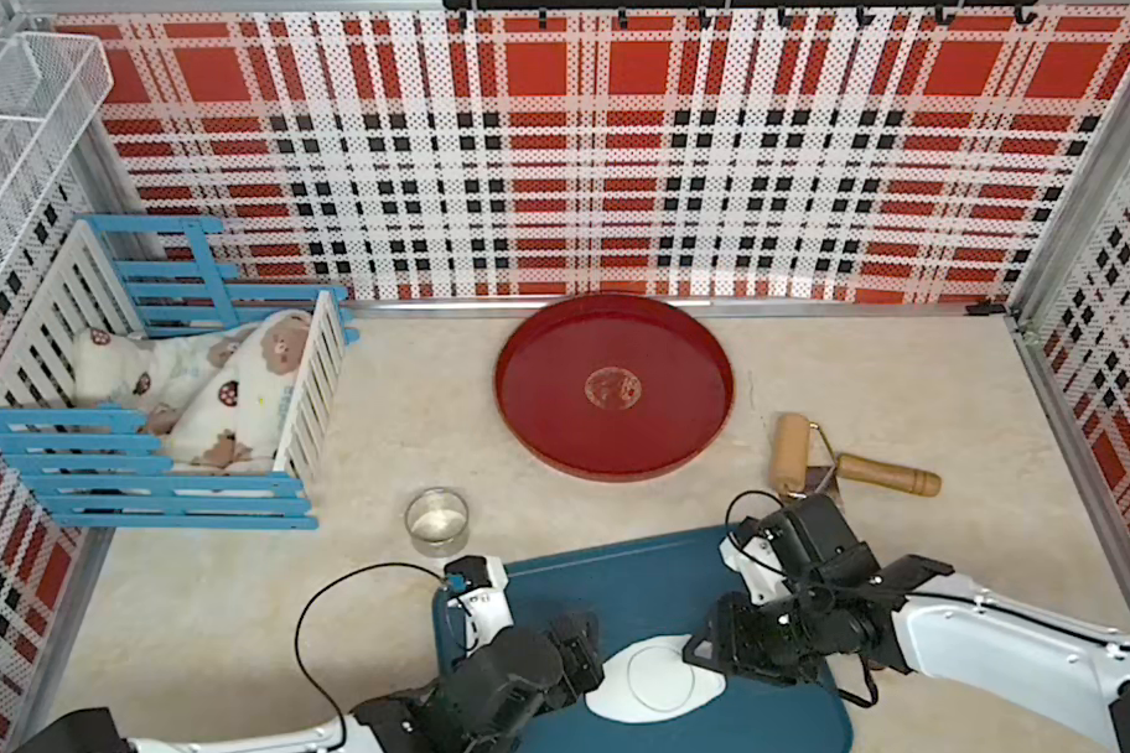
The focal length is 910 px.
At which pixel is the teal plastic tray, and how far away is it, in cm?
(445, 607), 94.7 cm
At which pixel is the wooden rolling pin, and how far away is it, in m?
(804, 463), 1.052 m
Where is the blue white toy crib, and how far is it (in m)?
(127, 383), 1.059 m
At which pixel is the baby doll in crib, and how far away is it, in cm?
(217, 398), 105.5 cm
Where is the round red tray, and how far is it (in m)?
(628, 388), 1.143 m
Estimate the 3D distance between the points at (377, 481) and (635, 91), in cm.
54.0
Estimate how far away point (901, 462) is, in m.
1.072
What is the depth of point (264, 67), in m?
1.007
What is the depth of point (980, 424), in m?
1.114
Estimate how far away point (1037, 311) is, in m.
1.241
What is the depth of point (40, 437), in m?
0.963
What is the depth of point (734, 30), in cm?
98.0
